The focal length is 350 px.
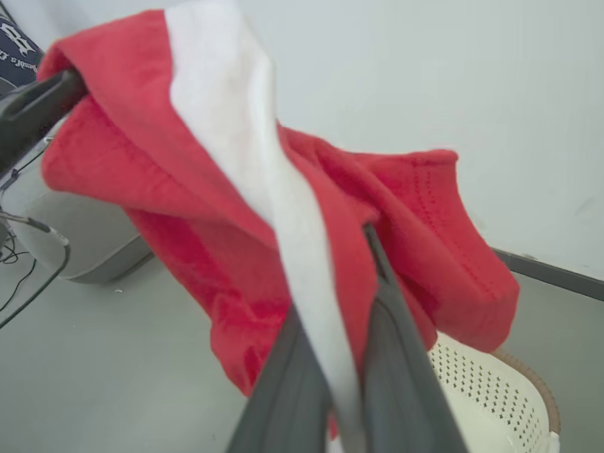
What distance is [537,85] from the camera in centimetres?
36.0

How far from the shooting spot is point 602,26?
0.295m

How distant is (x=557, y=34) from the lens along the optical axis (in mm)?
321

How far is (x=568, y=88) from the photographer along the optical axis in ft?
1.129

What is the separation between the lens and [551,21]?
1.041 ft

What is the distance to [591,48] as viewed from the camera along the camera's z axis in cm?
31.1

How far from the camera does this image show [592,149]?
1.201 ft
